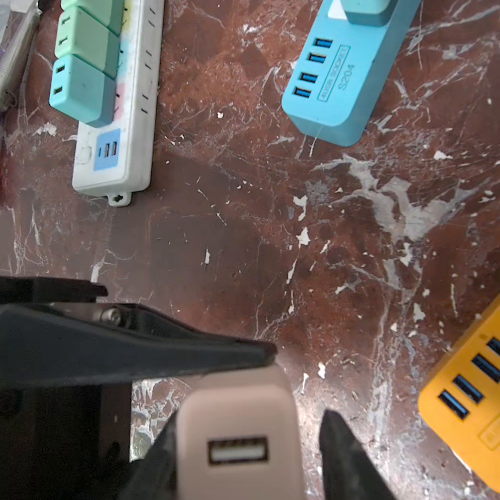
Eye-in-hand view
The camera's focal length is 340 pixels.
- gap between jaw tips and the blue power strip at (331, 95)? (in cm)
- About 17.8 centimetres straight-line.
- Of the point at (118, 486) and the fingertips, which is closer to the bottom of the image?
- The point at (118, 486) is closer to the bottom edge than the fingertips.
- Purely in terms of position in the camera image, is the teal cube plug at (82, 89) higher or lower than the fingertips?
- In the camera image, the teal cube plug at (82, 89) appears higher than the fingertips.
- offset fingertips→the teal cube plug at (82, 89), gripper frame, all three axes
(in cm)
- 14.6 centimetres to the left, 6.3 centimetres up and 24.2 centimetres forward in the gripper frame.
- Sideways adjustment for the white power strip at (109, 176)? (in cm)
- From here, 13.1 centimetres to the left.
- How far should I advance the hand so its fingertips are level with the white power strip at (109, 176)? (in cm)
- Approximately 22.9 centimetres.
